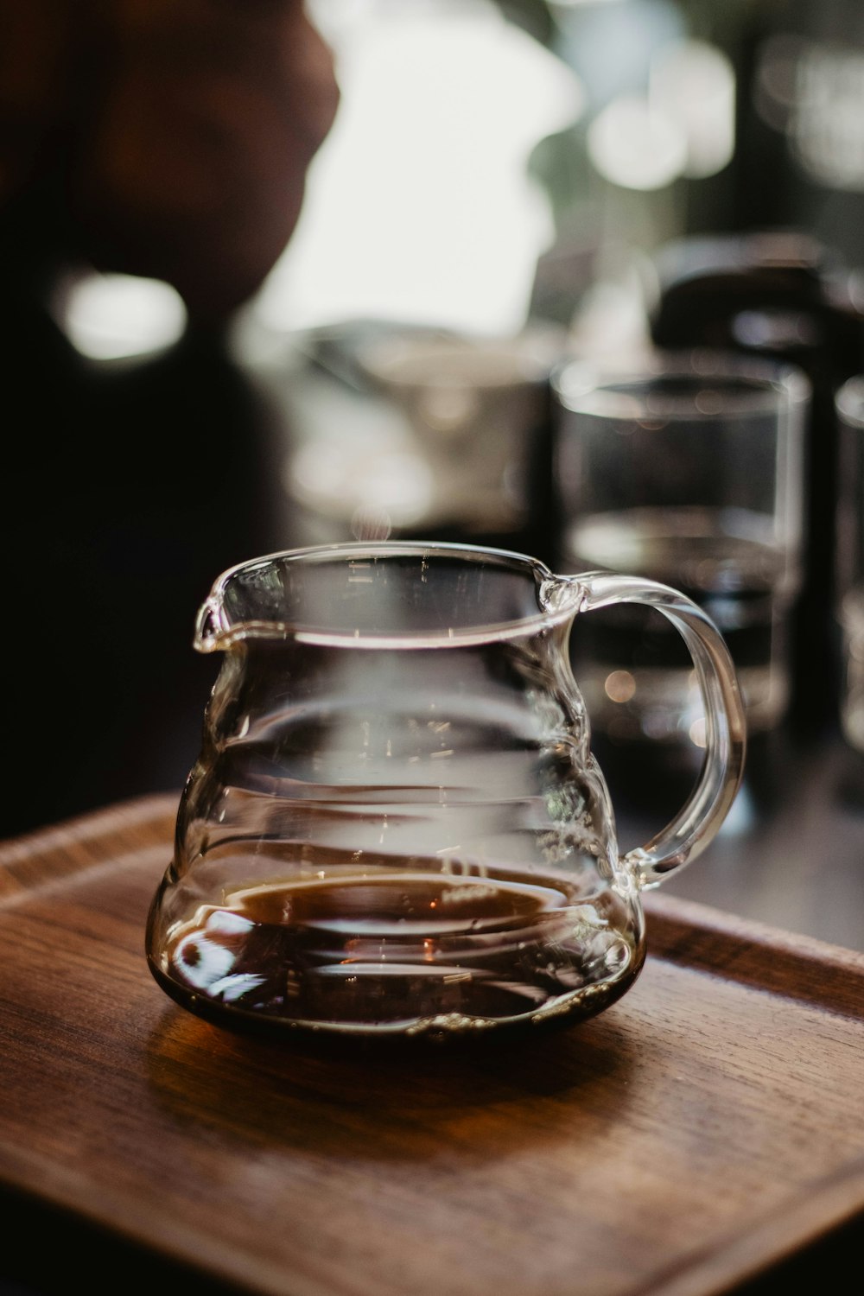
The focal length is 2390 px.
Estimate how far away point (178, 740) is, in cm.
85.9
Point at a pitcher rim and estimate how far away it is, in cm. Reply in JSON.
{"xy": [451, 637], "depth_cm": 53.8}
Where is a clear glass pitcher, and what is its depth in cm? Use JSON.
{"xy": [416, 801], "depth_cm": 54.7}
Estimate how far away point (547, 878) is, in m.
0.56
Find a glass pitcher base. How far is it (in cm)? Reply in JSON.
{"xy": [402, 956], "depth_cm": 53.5}
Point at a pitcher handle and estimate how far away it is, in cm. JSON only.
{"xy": [715, 722], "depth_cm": 57.6}
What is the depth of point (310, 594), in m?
0.58
